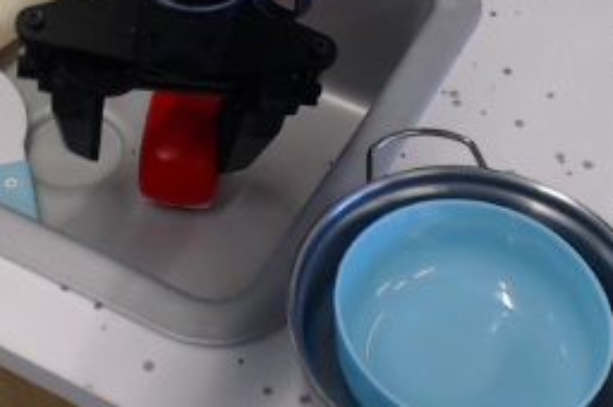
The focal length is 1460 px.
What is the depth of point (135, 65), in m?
0.458
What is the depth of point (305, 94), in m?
0.485
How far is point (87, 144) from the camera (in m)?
0.498
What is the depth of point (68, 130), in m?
0.488
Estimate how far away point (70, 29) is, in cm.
45.9
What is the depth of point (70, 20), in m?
0.461
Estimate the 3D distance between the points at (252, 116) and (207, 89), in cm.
1.8
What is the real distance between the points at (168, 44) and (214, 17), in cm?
3.2
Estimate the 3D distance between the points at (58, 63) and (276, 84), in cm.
7.1
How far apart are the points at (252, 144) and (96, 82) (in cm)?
6.1
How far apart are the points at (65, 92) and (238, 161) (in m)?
0.075
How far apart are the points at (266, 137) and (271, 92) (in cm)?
2.4
